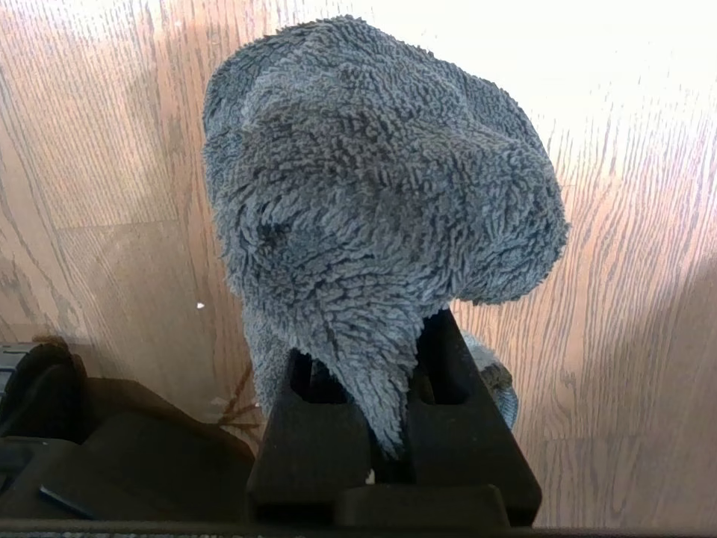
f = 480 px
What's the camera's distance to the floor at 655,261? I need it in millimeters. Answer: ~508 mm
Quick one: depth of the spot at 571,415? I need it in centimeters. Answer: ~58.4 cm
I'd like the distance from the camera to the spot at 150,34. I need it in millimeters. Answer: ~387 mm
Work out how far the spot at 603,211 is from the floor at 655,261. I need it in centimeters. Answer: ~8.6 cm
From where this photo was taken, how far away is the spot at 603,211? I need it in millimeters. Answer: ~481 mm
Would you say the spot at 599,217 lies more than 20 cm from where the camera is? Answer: yes
